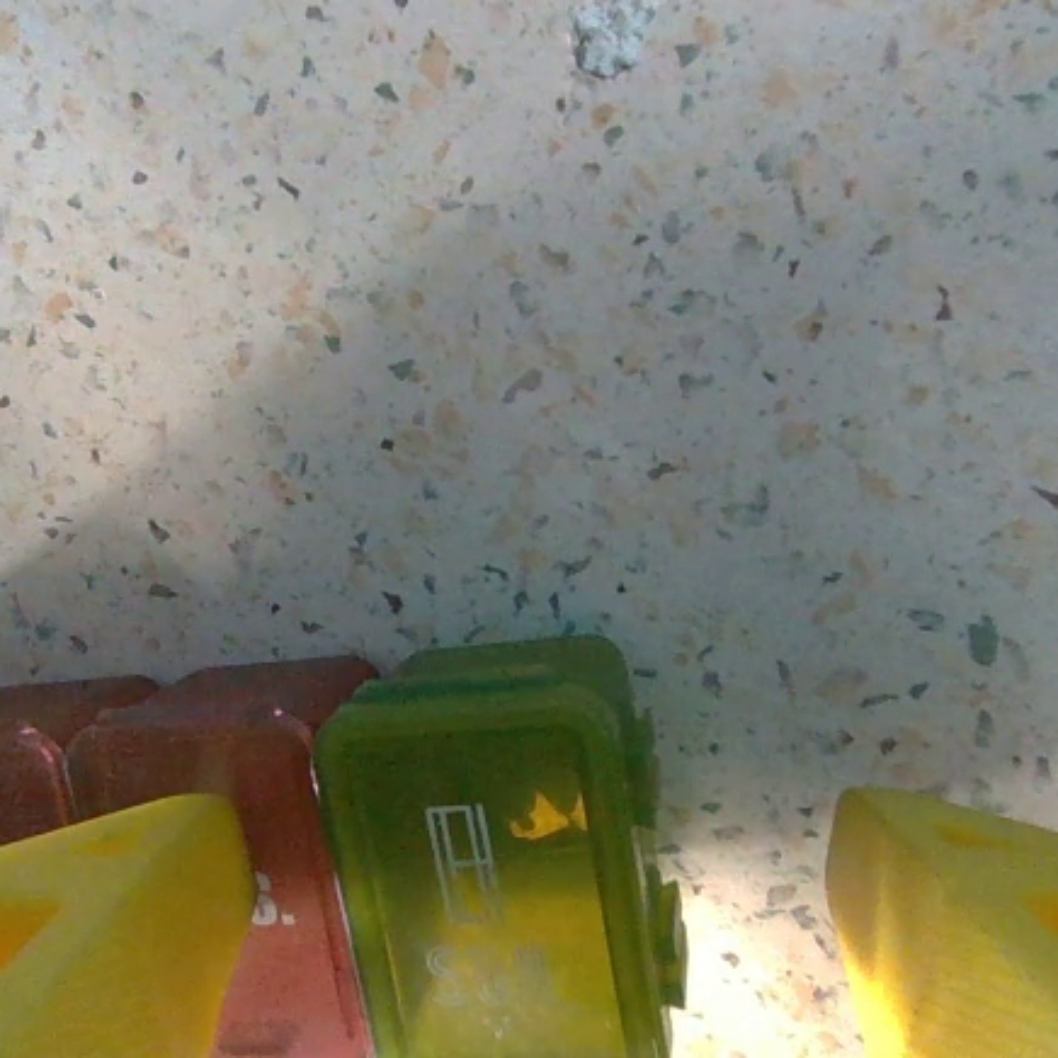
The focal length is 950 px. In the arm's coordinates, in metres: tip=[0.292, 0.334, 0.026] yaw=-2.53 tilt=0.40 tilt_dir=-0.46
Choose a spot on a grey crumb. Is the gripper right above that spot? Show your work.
Grey crumb: at (612, 35)
Spot straight below the gripper: (532, 838)
Gap right in the picture ~ 0.005 m
Gap up in the picture ~ 0.079 m
Picture right, in the arm's axes = (cos(yaw), sin(yaw)) = (cos(-2.53), sin(-2.53)) = (-0.819, -0.574)
Picture up, in the arm's axes = (-sin(yaw), cos(yaw)) = (0.574, -0.819)
Move = gap right * picture right + gap up * picture up = 0.005 * (-0.819, -0.574) + 0.079 * (0.574, -0.819) = (0.041, -0.068) m
Target = tip + move = (0.292, 0.334) + (0.041, -0.068) = (0.333, 0.266) m
Length of the move = sqrt(0.041**2 + (-0.068)**2) = 0.079 m
Lined up (within 0.02 m)? 0.079 >= 0.02, so no
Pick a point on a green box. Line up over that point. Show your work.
Green box: at (496, 891)
Spot straight below the gripper: (532, 838)
Gap right in the picture ~ -0.002 m
Gap up in the picture ~ -0.001 m
Picture right, in the arm's axes = (cos(yaw), sin(yaw)) = (cos(-2.53), sin(-2.53)) = (-0.819, -0.574)
Picture up, in the arm's axes = (-sin(yaw), cos(yaw)) = (0.574, -0.819)
Move = gap right * picture right + gap up * picture up = -0.002 * (-0.819, -0.574) + (-0.001) * (0.574, -0.819) = (0.001, 0.002) m
Target = tip + move = (0.292, 0.334) + (0.001, 0.002) = (0.293, 0.336) m
Length of the move = sqrt(0.001**2 + 0.002**2) = 0.002 m
Already lined up (within 0.02 m)? 0.002 < 0.02, so yes
